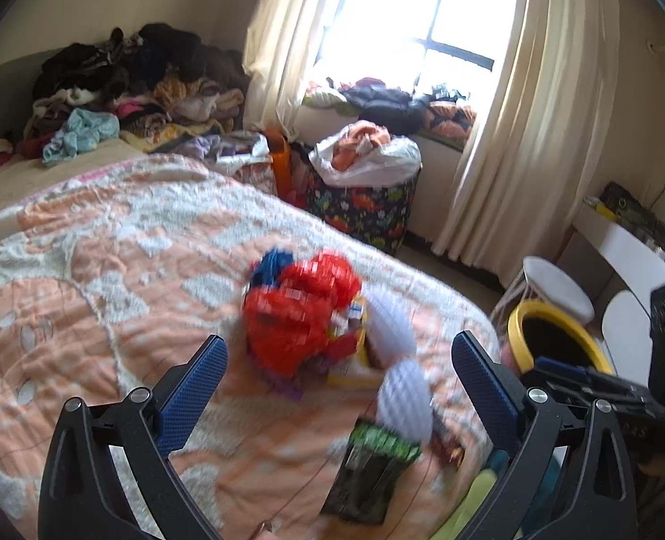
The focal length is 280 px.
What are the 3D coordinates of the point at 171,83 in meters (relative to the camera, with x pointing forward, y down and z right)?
(1.030, -0.989, -0.870)

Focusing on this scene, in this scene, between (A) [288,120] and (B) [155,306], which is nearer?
(B) [155,306]

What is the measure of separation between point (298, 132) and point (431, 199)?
0.944 metres

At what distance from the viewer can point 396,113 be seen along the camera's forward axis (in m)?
1.247

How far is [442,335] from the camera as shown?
0.315 metres

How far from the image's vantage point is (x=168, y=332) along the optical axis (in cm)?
20.8

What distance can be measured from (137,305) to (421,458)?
294 millimetres

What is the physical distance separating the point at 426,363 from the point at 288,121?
1.671 metres

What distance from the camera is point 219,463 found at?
0.460 ft

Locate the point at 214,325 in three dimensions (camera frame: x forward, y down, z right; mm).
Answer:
(233, 51, -108)

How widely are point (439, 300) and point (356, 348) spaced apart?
19.9cm

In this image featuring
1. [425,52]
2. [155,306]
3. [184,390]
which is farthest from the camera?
[425,52]

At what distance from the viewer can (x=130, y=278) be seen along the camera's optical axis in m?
0.252

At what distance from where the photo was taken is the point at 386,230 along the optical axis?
121.9 cm

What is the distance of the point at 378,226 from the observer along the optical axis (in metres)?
1.194

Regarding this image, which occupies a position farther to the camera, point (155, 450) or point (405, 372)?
point (405, 372)

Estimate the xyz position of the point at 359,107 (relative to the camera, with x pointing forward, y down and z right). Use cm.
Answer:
(138.8, -93.5, 15.1)

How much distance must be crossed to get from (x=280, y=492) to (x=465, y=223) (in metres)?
1.355

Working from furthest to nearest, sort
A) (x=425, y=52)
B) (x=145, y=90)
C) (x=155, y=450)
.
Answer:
(x=425, y=52) → (x=145, y=90) → (x=155, y=450)

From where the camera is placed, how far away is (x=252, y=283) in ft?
0.739

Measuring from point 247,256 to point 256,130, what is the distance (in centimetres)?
147.4

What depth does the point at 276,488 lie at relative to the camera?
0.137 metres

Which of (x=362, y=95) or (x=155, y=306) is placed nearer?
(x=155, y=306)
